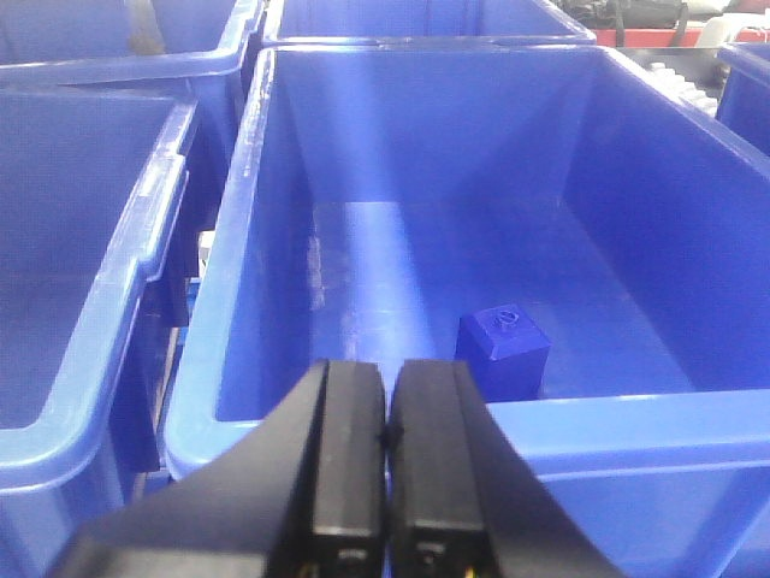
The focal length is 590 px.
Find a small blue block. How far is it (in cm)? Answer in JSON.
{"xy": [503, 348], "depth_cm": 37.5}
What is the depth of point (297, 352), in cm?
47.4
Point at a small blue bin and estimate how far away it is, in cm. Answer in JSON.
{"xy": [413, 189], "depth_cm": 66.9}
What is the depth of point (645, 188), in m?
0.52
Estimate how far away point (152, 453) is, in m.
0.31
